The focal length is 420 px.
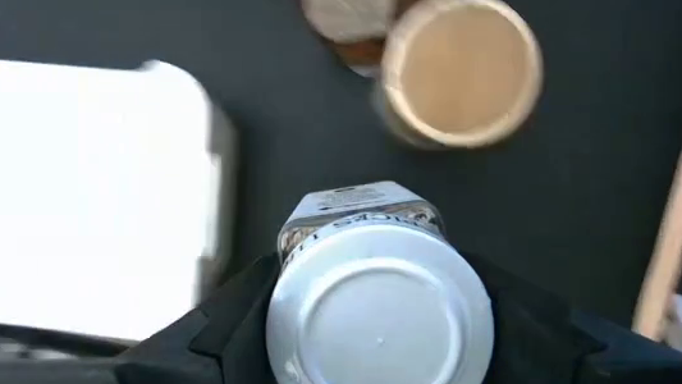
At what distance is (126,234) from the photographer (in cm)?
22.7

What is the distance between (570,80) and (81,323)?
33.4 centimetres

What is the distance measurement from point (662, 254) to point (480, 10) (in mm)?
234

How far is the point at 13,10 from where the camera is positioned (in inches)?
10.73

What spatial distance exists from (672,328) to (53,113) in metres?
0.408

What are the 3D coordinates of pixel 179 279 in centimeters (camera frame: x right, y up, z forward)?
(-8.7, -4.7, 21.9)

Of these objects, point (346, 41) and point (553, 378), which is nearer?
point (553, 378)

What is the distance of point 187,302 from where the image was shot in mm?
216

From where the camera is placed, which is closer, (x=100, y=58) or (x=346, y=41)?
(x=346, y=41)

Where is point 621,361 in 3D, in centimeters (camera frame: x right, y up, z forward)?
(3.8, -2.3, 5.6)

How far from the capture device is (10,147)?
0.233m

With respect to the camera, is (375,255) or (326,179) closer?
(375,255)

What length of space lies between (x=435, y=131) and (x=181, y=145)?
131 mm

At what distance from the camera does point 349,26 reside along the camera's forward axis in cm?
21.7

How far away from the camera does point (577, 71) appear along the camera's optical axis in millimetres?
279

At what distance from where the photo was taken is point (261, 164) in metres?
0.282

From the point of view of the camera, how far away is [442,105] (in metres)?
0.170

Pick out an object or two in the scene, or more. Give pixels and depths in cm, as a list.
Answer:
- white-capped jar (378, 330): 8.0 cm
- tan-lidded tub (462, 67): 16.8 cm
